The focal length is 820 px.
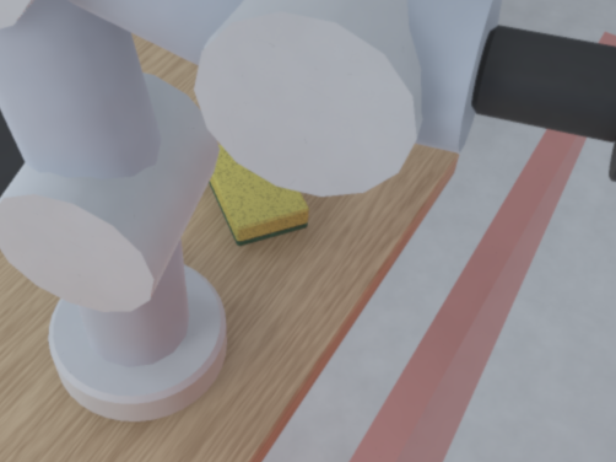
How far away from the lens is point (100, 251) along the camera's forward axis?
0.45 m

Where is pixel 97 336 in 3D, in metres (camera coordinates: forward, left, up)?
(0.560, 0.146, -0.073)

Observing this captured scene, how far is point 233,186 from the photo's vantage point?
713 mm

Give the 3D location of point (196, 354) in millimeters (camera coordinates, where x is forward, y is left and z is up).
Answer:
(590, 81, -90)

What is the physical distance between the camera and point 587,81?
13.65 inches

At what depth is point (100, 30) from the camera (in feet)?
1.27

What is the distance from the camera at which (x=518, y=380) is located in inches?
67.26

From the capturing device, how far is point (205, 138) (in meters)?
0.50

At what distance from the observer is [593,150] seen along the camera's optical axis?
2.17 meters

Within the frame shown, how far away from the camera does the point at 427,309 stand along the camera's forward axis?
1.81 meters

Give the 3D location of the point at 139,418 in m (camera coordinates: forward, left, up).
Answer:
(0.584, 0.123, -0.136)

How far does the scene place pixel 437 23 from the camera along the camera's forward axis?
0.34m
